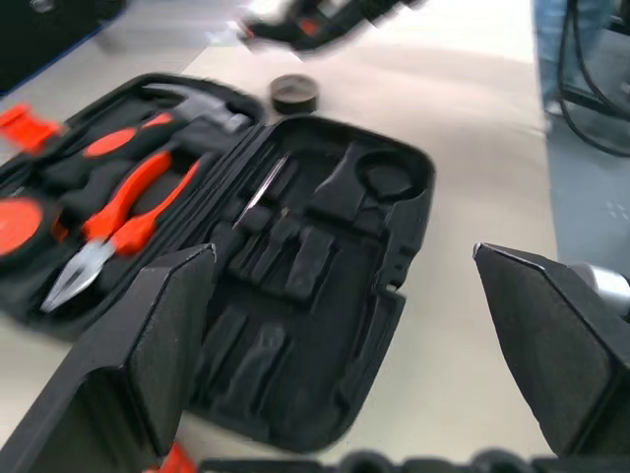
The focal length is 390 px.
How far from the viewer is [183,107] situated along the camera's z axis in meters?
0.335

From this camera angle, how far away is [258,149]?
0.302m

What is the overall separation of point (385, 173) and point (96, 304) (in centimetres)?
22.0

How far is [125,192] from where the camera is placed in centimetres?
26.6

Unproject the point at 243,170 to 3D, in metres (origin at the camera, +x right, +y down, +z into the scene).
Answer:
(-0.053, -0.052, 0.290)

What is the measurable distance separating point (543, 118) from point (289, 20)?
0.288m

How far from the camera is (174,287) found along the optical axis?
0.075 meters

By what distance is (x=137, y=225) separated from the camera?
251 mm

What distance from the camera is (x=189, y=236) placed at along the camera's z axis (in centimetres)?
24.8

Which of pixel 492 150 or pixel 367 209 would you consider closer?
pixel 367 209

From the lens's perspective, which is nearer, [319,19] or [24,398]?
[24,398]

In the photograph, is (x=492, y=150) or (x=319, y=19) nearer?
(x=319, y=19)

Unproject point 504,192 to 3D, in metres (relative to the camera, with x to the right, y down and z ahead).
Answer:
(0.161, -0.041, 0.329)

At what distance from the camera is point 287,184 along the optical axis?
0.971 feet

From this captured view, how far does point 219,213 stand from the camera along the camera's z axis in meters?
0.267

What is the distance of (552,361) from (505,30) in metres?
0.586

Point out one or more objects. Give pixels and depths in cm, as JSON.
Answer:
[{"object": "tape roll", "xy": [294, 93], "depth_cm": 38.5}]

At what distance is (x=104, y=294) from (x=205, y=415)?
0.098 metres
